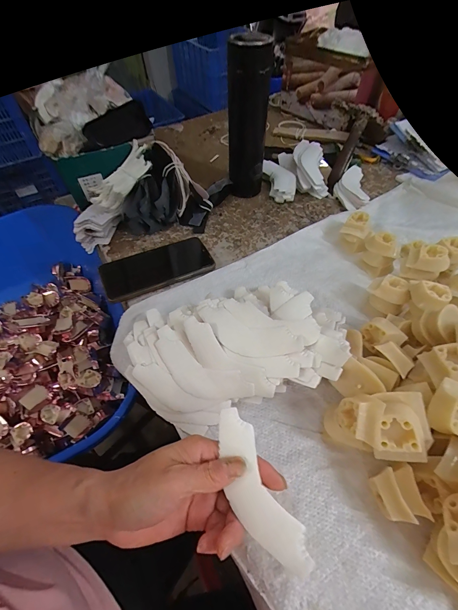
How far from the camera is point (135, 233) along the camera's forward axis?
47.6 cm

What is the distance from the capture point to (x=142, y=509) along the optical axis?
0.185 meters

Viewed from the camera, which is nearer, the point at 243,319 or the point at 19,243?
the point at 243,319

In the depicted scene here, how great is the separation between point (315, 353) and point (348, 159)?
19.63 inches

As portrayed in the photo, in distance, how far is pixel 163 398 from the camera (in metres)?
0.299

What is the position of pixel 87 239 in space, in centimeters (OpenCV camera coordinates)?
(-23.5, -10.9, 45.9)

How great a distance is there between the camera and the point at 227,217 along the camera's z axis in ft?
1.679

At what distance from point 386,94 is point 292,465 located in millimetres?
778

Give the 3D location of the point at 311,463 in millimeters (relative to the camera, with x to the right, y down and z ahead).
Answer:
(81, 156, 270)

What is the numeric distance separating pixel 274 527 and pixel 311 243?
1.243ft

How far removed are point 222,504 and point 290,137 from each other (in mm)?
761

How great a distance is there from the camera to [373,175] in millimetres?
587

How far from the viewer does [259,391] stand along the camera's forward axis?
28.1cm

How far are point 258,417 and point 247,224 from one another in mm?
335

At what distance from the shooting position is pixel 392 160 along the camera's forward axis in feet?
1.968

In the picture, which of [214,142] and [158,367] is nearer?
[158,367]

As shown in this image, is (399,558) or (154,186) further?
(154,186)

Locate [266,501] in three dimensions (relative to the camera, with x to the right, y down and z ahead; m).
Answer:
(0.028, 0.147, 0.205)

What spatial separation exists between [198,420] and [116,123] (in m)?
0.492

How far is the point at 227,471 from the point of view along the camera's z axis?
0.202m

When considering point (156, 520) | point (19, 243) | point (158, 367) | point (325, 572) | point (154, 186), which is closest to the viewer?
point (156, 520)

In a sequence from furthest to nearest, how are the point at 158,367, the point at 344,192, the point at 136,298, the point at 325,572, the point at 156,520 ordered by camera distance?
the point at 344,192
the point at 136,298
the point at 158,367
the point at 325,572
the point at 156,520

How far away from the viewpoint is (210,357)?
29.6 cm
